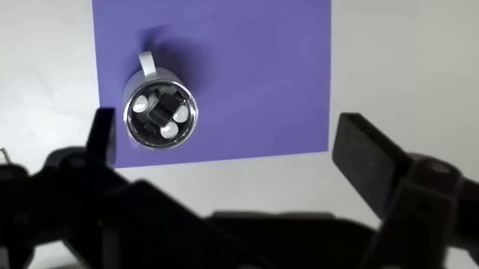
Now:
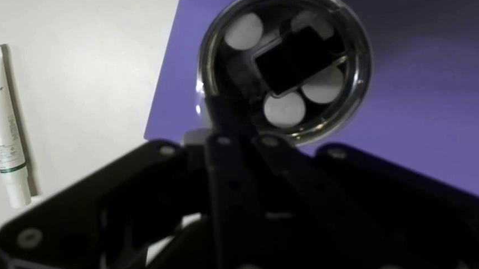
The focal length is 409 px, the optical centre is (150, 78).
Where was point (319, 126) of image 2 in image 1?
[183, 134]
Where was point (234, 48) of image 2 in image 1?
[137, 112]
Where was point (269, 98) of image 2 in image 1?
[161, 128]
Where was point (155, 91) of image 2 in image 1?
hidden
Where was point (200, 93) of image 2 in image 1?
[130, 137]
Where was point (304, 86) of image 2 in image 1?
[174, 117]
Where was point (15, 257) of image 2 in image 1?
on the gripper
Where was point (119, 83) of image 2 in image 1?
[79, 143]
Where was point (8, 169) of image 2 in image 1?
hidden
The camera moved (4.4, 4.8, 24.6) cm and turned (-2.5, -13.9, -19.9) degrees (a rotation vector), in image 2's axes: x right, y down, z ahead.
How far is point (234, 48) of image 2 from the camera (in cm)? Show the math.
In image 1: (137, 112)
Lens distortion: small
Without the rotation = (137, 112) rotated by (2.5, 13.9, 19.9) degrees = (227, 106)
Disparity in y = 106 − 48 = 58 px
Pixels from centre = 106 − 78 = 28 px
Depth = (focal length × move down − pixels from centre × move ahead) ÷ disparity = (409 × 4.8 − 28 × 24.6) ÷ 58 = (1963.2 − 688.8) ÷ 58 = 1274.4 ÷ 58 = 22.0 cm
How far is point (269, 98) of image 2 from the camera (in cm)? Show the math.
In image 1: (161, 128)
Lens distortion: small
Without the rotation = (161, 128) rotated by (2.5, 13.9, 19.9) degrees = (245, 130)
Disparity in y = 130 − 98 = 32 px
Pixels from centre = 130 − 78 = 52 px
Depth = (focal length × move down − pixels from centre × move ahead) ÷ disparity = (409 × 4.8 − 52 × 24.6) ÷ 32 = (1963.2 − 1279.2) ÷ 32 = 684 ÷ 32 = 21.4 cm
